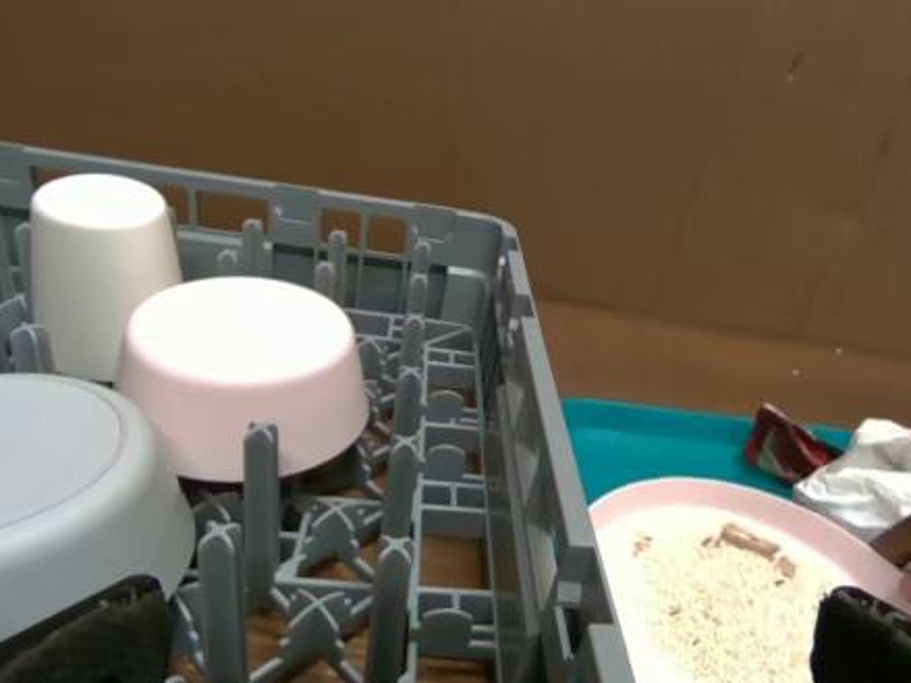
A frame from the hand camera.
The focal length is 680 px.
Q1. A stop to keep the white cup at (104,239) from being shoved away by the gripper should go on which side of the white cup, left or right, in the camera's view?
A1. left

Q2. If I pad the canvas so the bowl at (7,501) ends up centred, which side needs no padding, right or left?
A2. right

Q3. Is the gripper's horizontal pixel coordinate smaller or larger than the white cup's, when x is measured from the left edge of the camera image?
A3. larger

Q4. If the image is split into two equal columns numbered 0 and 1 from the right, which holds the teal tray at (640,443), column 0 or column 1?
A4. column 0

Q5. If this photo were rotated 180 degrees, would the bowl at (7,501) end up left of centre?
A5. no

